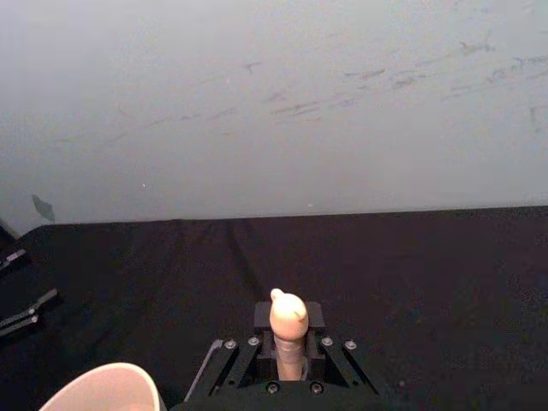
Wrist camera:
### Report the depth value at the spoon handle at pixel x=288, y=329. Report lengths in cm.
14.0 centimeters

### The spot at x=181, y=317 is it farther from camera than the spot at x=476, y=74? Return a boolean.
true

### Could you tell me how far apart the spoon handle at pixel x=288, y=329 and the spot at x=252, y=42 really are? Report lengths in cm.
32.0 centimeters

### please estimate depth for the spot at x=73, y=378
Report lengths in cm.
38.6 centimeters

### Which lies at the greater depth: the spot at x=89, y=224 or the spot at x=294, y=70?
the spot at x=89, y=224

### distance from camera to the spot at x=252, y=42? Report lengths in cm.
36.3 centimeters

